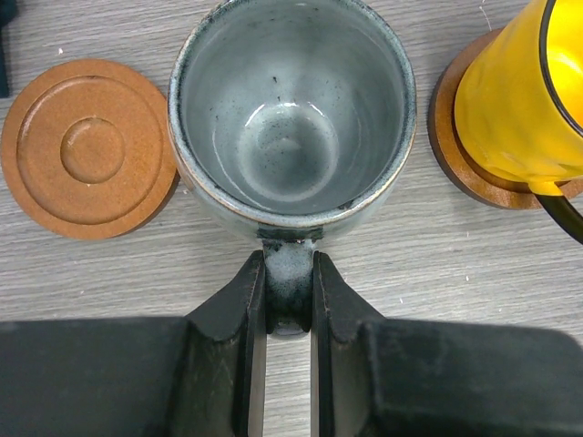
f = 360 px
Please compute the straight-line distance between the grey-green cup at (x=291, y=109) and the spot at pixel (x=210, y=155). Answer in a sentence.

The Euclidean distance from the grey-green cup at (x=291, y=109) to the spot at pixel (x=210, y=155) measures 42 mm.

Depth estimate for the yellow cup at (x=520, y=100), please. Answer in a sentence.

The distance between the lens and the yellow cup at (x=520, y=100) is 142 mm.

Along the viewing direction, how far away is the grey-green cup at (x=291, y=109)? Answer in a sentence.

The estimated depth of the grey-green cup at (x=291, y=109) from the camera is 155 mm.

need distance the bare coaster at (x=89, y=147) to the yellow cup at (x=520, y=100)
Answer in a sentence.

A string stretched from the bare coaster at (x=89, y=147) to the yellow cup at (x=520, y=100) would measure 230 mm.

